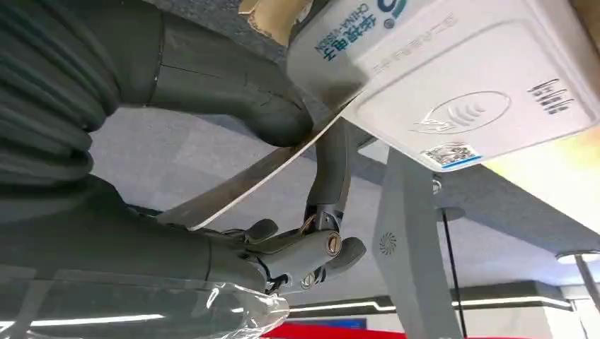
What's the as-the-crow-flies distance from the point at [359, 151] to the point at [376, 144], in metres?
0.10 meters
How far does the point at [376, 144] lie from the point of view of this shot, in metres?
1.40 meters
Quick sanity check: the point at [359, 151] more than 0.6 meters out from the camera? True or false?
True
